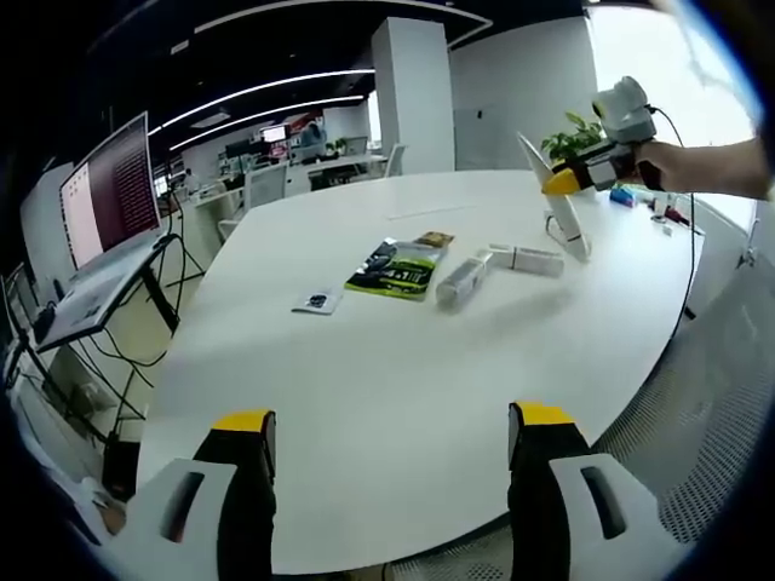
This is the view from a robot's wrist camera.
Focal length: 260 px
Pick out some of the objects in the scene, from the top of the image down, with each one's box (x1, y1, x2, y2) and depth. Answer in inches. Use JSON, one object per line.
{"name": "green potted plant", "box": [541, 111, 603, 165], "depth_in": 30.6}
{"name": "computer monitor", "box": [262, 125, 287, 143], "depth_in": 163.7}
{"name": "computer monitor", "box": [225, 139, 252, 159], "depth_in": 170.8}
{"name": "white office chair", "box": [350, 144, 408, 183], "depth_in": 77.0}
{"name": "white office chair", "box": [218, 163, 287, 241], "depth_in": 61.5}
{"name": "clear plastic bottle", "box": [436, 251, 493, 309], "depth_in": 11.6}
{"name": "small white packet", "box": [292, 288, 344, 315], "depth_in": 13.4}

